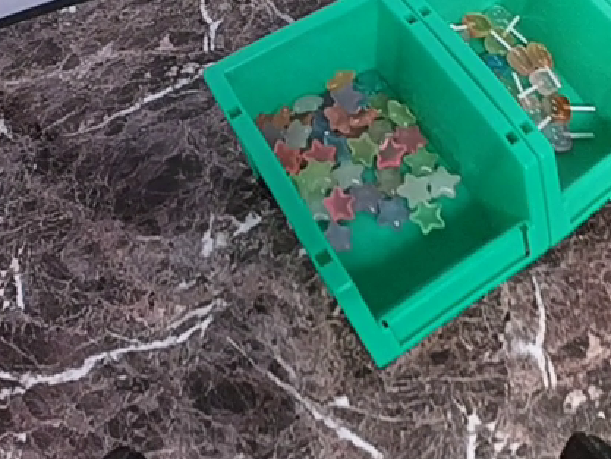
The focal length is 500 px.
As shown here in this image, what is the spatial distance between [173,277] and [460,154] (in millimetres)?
194

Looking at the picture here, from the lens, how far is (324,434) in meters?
0.28

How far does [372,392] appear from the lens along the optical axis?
28.4 cm

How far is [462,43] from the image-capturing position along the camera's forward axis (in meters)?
0.25

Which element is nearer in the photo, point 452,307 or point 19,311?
point 452,307

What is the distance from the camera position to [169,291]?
313mm

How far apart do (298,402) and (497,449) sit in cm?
12.3

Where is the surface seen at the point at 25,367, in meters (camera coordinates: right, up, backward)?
(-0.196, -0.096, -0.307)

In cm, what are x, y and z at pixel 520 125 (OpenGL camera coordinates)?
(11.0, 5.3, -23.8)

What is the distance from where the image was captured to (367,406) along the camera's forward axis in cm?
28.2

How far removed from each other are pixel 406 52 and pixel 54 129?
0.27 meters

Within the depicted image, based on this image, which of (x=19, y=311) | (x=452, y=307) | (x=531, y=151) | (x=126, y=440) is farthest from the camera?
(x=19, y=311)

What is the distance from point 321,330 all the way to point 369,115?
5.54 inches

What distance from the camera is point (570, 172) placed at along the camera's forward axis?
12.05 inches

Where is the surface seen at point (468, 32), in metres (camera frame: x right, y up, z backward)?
(0.117, 0.143, -0.335)

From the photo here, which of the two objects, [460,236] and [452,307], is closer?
[452,307]

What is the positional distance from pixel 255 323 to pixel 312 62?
163 millimetres

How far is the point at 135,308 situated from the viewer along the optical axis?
311 millimetres

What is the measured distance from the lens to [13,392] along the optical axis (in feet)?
0.99

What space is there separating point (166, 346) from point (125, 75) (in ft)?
0.68

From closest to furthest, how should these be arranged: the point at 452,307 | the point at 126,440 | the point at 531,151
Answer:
the point at 531,151, the point at 452,307, the point at 126,440

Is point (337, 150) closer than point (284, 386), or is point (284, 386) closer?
point (284, 386)

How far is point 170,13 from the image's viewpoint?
37.7cm
